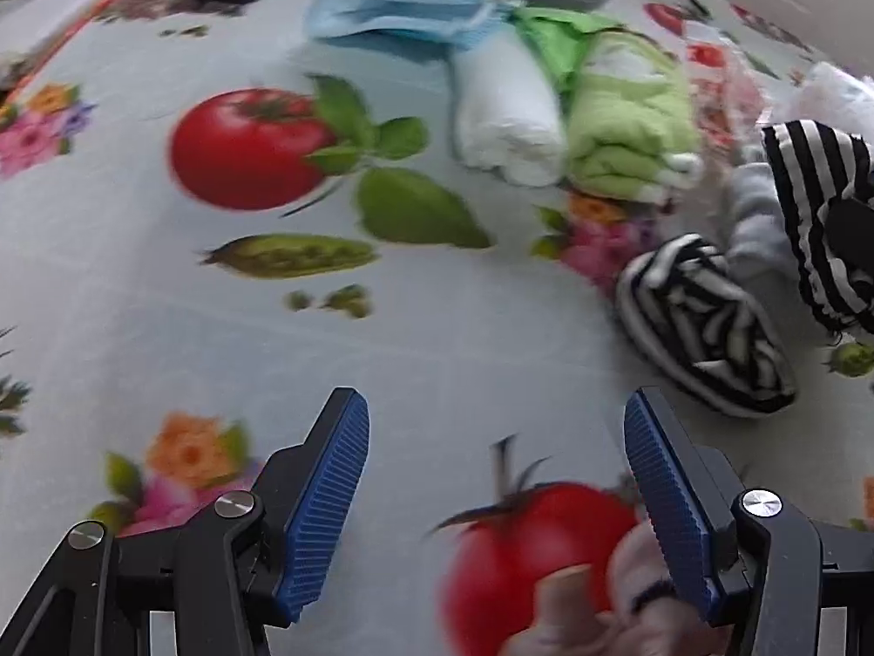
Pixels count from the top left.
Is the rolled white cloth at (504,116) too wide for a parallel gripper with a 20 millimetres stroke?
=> yes
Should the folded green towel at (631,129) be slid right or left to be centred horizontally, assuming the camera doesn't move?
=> left
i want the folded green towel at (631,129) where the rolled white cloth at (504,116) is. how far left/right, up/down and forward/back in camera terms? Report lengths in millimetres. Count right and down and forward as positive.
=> (-46, -4, 2)
